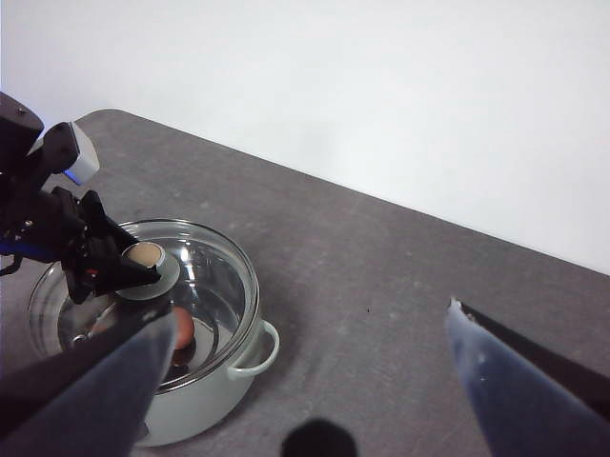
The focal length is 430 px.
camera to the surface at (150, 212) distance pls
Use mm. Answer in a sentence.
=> Measured from the camera, the surface at (150, 212) is 793 millimetres away.
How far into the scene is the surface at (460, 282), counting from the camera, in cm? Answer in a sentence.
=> The range from the camera to the surface at (460, 282) is 74.3 centimetres.
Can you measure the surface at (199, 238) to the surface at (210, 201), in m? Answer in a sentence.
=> In the real scene, the surface at (199, 238) and the surface at (210, 201) are separated by 0.281 metres, point to point.
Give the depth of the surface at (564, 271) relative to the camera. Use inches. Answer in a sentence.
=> The surface at (564, 271) lies at roughly 30.9 inches from the camera.
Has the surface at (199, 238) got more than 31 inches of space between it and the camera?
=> no
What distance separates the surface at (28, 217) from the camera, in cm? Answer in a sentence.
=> The surface at (28, 217) lies at roughly 36.9 centimetres from the camera.
